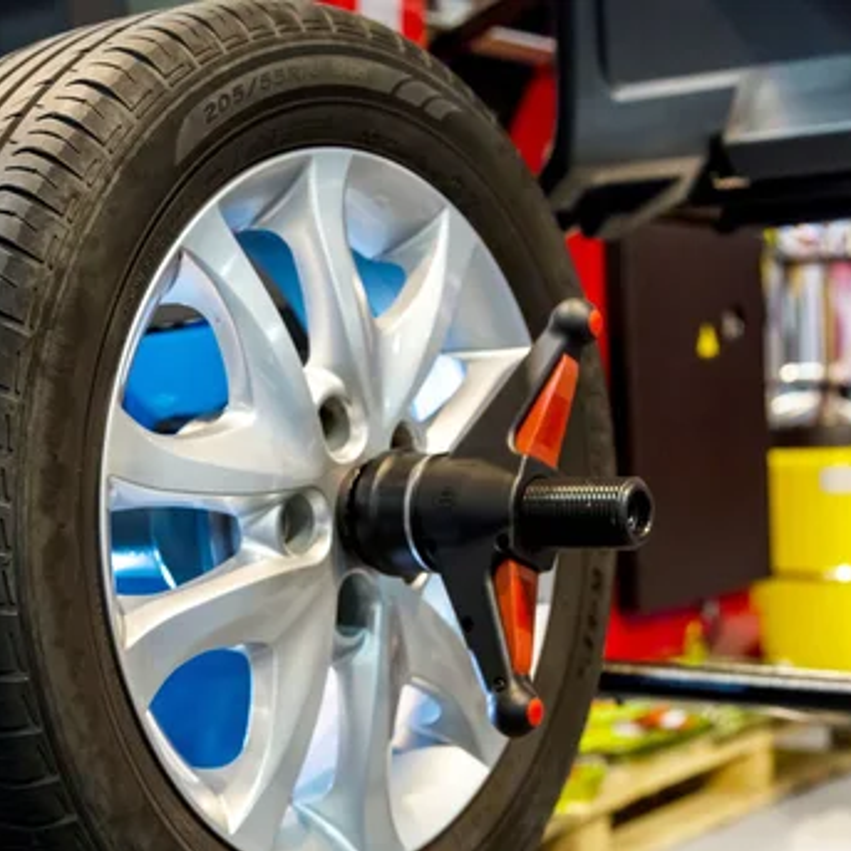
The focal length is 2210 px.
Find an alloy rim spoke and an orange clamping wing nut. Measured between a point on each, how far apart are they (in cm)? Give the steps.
Alloy rim spoke: pixel (365, 745), depth ≈ 129.1 cm
Orange clamping wing nut: pixel (509, 571), depth ≈ 125.5 cm
Offset in the image plane ≈ 13.1 cm
Depth offset = 129.1 − 125.5 = 3.6 cm
Distance = √(offset in the image plane² + depth offset²) = √(13.1² + 3.6²) = 13.6 cm
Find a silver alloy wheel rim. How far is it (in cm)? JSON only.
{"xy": [281, 477], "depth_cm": 123.2}
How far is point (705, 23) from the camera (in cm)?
171.7
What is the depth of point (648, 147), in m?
1.75
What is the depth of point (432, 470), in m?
1.25
